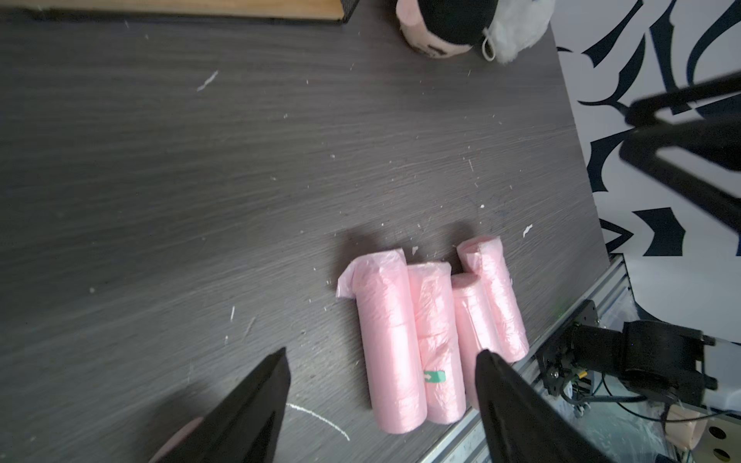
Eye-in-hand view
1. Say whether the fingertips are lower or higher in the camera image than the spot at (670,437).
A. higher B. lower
A.
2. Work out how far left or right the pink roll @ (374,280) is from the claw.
left: 0.1 in
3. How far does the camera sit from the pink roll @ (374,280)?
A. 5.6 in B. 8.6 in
B.
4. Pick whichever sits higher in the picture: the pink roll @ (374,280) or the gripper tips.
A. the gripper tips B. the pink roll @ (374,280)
B.
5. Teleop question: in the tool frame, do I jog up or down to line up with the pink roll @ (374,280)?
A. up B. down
B.
